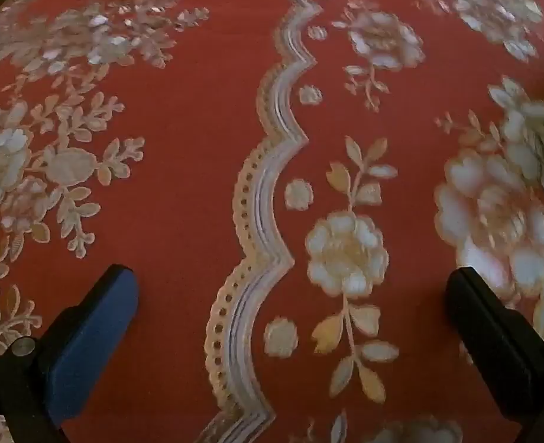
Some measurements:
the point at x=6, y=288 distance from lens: 11.8 centimetres
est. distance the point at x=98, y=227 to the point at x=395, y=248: 10.9 centimetres
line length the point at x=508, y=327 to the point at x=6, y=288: 17.1 centimetres
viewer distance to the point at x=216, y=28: 18.0 centimetres
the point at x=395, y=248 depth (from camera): 12.1 centimetres
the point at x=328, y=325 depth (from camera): 11.1 centimetres
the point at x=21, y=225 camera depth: 13.0 centimetres
